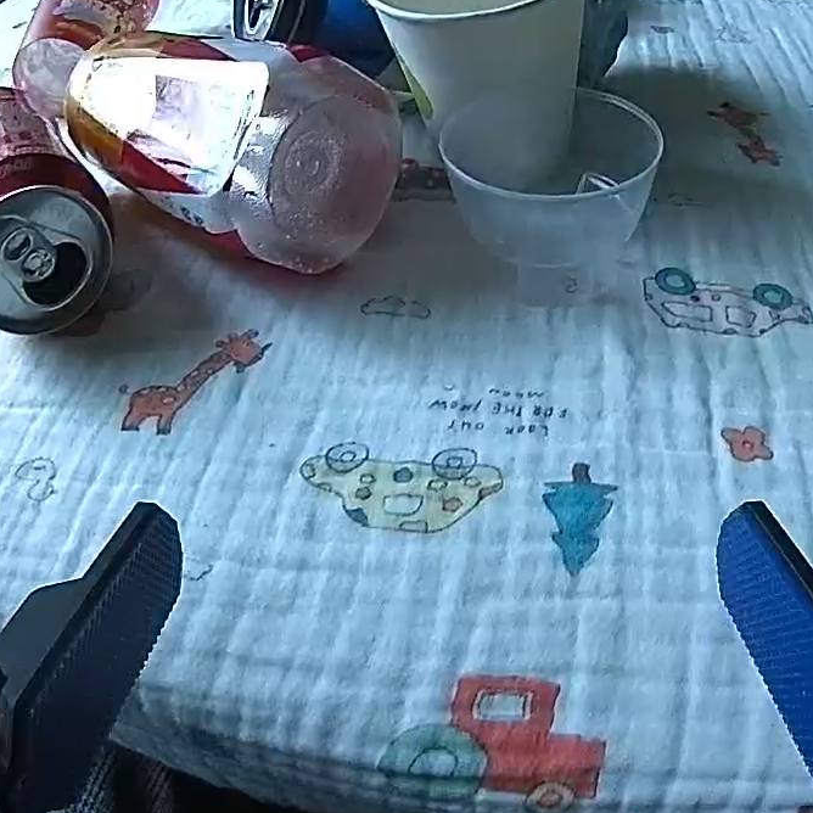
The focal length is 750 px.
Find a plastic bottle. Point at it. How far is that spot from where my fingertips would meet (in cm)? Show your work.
Where the fingertips would meet: pixel (446, 517), depth ≈ 12.9 cm
Plastic bottle: pixel (272, 149), depth ≈ 20.3 cm
Forward = object depth - fingertip depth = 20.3 - 12.9 = 7.4 cm
Right of the fingertips ≈ -4.8 cm
Down from the fingertips ≈ -8.2 cm
Distance = √(forward² + right² + down²) = √(7.4² + (-4.8)² + (-8.2)²) = 12.0 cm
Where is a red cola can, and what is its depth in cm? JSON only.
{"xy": [21, 214], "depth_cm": 20.7}
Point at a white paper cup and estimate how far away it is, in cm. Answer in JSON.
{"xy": [460, 22], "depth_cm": 20.8}
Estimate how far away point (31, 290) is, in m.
0.22
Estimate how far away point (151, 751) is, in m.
0.17
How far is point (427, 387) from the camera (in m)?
0.21
